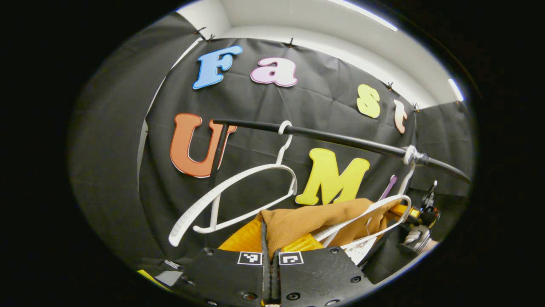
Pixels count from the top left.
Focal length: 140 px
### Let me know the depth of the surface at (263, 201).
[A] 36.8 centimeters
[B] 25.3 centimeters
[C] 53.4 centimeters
C

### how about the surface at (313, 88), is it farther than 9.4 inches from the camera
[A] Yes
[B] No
A

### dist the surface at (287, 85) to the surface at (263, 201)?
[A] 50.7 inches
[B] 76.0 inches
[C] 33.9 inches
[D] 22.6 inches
D

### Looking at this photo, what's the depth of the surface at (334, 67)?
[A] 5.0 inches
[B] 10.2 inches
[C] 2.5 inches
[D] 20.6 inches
D

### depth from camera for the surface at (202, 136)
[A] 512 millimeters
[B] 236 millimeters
A

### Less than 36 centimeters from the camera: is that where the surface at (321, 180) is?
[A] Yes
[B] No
B

